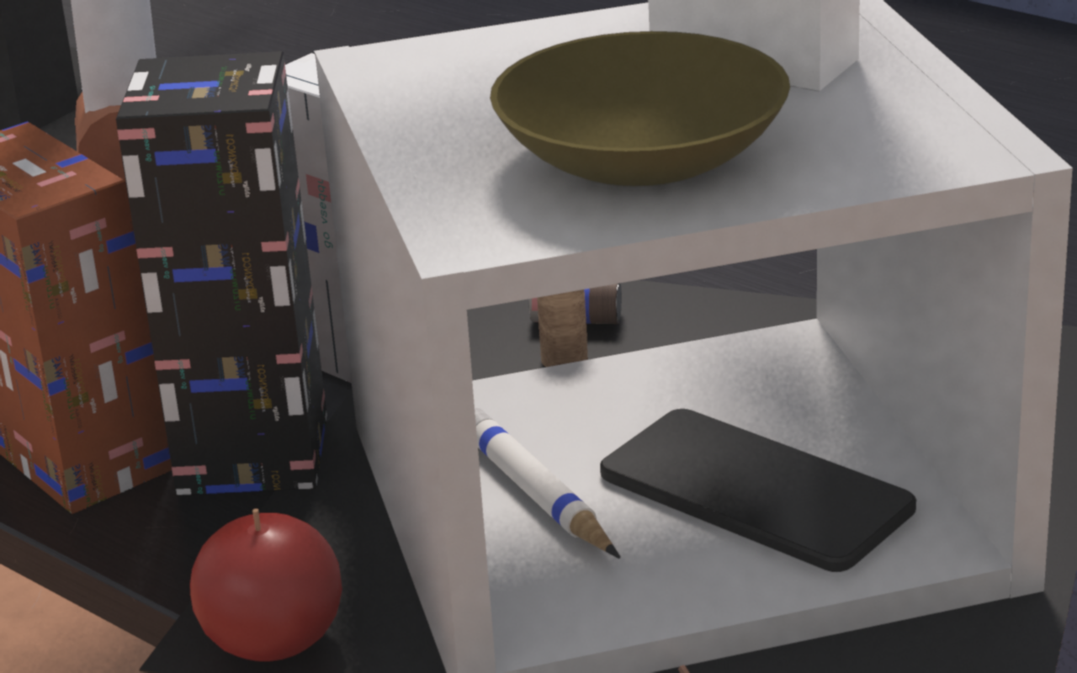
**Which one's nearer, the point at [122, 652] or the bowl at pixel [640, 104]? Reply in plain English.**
The bowl at pixel [640, 104] is closer to the camera.

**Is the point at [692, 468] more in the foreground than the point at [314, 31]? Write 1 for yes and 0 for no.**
1

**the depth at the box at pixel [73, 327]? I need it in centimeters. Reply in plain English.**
110.4 cm from the camera.

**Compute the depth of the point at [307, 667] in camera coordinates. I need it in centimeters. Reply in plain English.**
Somewhere near 102.1 cm.

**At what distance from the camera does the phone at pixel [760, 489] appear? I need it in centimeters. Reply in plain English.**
I'd say 108.2 cm.

